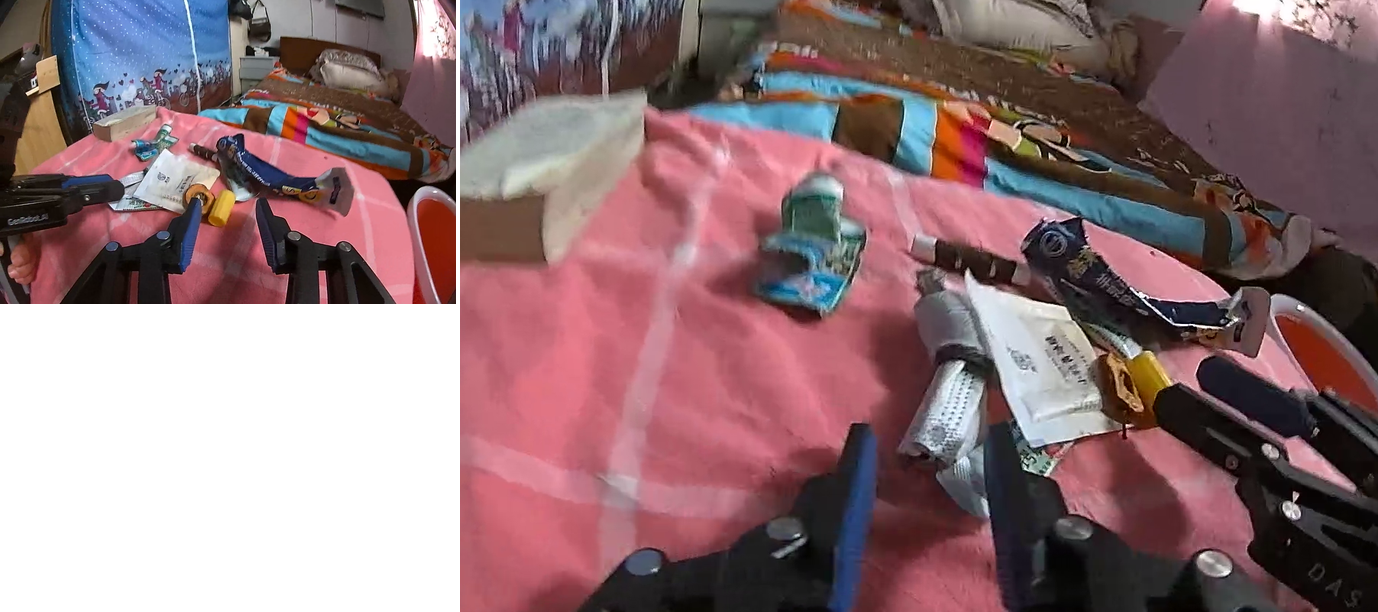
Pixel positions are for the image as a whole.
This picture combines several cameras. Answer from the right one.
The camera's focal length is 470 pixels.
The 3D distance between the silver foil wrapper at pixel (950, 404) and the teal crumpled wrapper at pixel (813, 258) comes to 68 mm.
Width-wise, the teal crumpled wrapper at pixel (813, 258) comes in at 37 mm.
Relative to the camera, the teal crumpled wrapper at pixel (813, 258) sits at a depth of 154 mm.
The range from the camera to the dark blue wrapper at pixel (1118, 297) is 198 mm.
